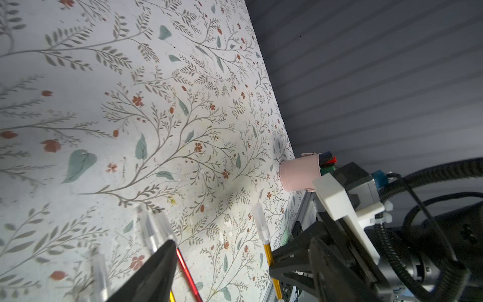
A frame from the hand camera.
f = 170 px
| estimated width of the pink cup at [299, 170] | 11.2 cm |
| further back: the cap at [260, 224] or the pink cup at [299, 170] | the pink cup |
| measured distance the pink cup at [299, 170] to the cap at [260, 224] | 33.0 cm |
